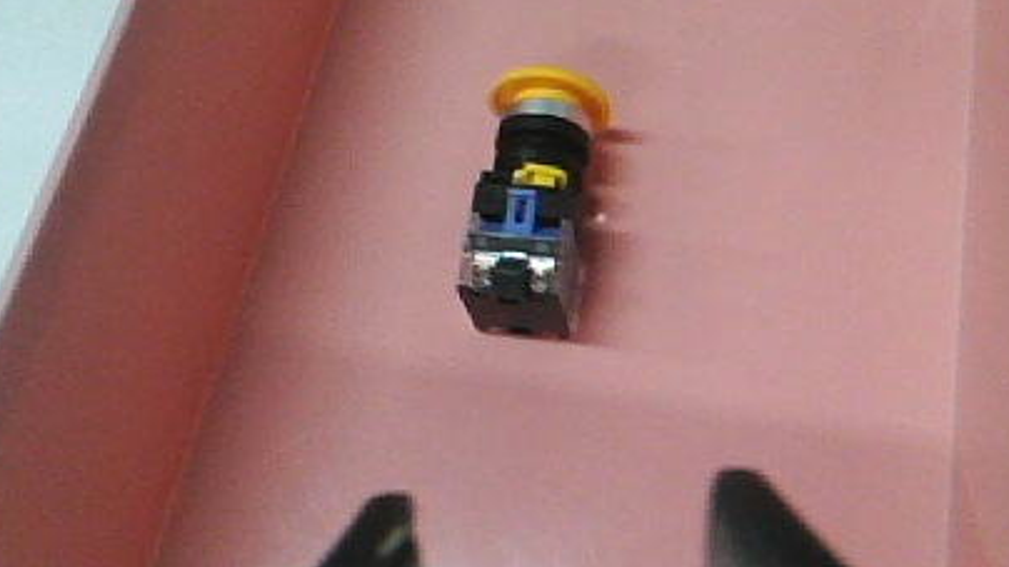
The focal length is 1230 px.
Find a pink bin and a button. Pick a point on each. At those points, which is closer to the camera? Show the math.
Pink bin: pixel (86, 186), depth ≈ 30.1 cm
Button: pixel (530, 206), depth ≈ 34.8 cm
Comparison: 30.1 < 34.8
Answer: pink bin
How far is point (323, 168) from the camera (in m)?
0.402
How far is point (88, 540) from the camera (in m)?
0.315
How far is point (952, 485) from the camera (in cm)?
33.4
